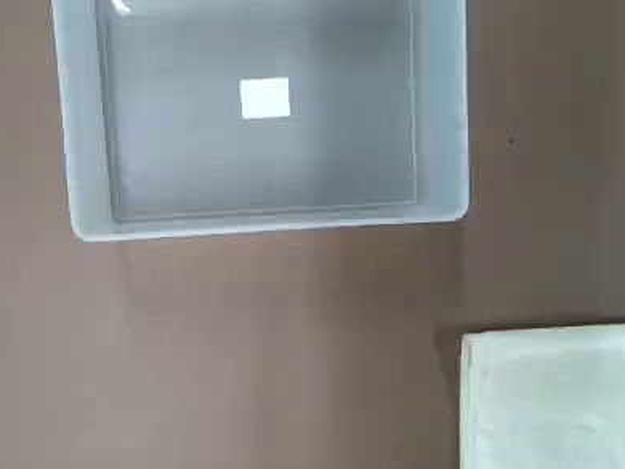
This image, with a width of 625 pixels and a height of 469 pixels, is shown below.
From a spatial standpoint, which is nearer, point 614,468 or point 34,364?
point 34,364

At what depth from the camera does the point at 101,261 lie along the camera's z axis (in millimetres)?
590

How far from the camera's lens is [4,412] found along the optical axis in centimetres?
58.3

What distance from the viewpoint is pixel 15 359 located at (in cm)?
58.3

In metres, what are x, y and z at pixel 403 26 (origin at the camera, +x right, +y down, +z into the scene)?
(0.083, -0.195, 0.616)

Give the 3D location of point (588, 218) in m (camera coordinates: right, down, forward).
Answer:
(0.268, -0.014, 0.637)

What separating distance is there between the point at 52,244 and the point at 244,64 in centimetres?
25.3

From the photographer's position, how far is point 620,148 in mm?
638

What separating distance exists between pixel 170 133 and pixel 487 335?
1.202ft

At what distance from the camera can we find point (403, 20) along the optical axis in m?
0.616

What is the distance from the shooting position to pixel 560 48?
629 millimetres

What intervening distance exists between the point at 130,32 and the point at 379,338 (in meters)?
0.379

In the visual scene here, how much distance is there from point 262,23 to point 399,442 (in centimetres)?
43.3

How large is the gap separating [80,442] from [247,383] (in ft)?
0.589

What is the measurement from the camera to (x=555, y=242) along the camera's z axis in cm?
63.5

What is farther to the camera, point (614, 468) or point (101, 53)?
point (614, 468)

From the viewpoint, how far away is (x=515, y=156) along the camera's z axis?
2.062 ft

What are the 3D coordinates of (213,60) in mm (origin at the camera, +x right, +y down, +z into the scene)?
(-94, -164, 598)

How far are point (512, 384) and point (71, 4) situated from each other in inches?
21.05

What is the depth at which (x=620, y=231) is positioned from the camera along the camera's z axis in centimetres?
64.1
